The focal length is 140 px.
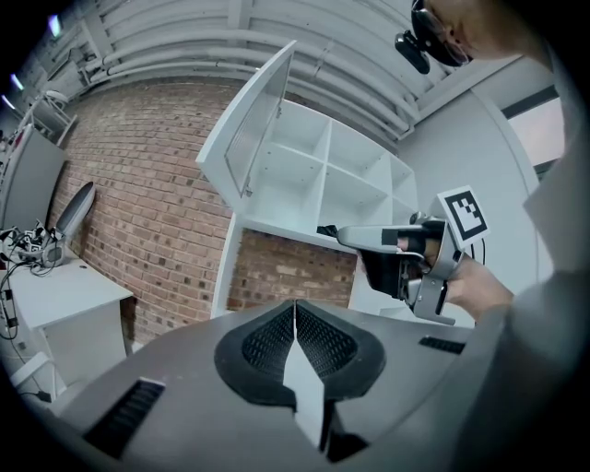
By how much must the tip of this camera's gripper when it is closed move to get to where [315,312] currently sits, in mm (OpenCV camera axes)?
(6, 0, -25)

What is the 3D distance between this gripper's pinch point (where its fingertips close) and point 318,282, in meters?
0.775

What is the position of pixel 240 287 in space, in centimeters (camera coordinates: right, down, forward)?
(-29.7, 29.5, 70.0)

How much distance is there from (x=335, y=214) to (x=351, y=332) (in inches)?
31.51

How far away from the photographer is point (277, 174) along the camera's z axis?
0.712 m

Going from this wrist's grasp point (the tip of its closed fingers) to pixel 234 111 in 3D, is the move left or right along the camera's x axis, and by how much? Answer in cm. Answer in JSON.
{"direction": "left", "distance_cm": 10.5}

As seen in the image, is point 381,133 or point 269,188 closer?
point 269,188

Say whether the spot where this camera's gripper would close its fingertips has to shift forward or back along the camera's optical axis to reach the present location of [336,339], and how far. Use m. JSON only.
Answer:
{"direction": "back", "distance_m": 0.045}

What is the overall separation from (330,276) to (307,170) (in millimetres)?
643

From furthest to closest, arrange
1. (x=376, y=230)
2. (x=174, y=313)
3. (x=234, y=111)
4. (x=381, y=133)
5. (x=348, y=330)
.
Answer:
(x=381, y=133)
(x=174, y=313)
(x=234, y=111)
(x=376, y=230)
(x=348, y=330)

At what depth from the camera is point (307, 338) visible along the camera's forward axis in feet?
0.291

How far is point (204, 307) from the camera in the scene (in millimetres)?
633

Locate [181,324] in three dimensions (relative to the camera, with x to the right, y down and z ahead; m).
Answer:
(-0.650, 0.522, 0.579)

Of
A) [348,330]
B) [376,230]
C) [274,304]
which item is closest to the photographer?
[348,330]

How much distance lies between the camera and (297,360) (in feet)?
1.468

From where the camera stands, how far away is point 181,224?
63.9 cm

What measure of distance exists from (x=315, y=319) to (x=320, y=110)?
1524mm

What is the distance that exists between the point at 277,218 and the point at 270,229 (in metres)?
0.158

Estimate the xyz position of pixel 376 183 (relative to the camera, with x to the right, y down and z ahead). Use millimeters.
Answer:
(509, -307, 770)

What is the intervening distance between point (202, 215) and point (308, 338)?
2.635 feet

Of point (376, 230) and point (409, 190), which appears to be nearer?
point (376, 230)

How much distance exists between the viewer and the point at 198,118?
0.704 m

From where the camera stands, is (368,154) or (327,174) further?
(368,154)

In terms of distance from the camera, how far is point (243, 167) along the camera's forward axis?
340mm

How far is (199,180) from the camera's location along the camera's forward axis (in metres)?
0.687

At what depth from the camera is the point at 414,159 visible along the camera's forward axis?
107.6 cm

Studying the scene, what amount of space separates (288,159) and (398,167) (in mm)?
777
